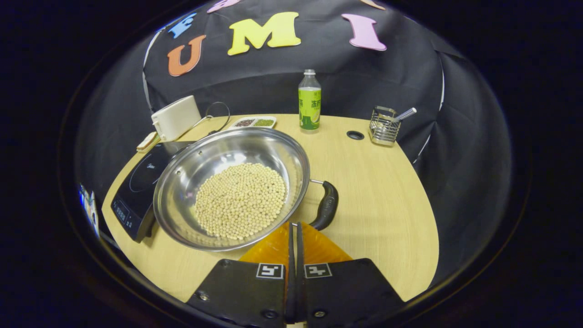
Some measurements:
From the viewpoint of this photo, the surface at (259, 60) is 480 mm away.
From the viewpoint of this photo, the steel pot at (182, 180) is 242 mm away.
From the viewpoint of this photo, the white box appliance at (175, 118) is 417 mm away.
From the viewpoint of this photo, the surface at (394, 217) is 197 mm away.
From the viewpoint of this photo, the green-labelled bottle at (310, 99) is 347 mm away.
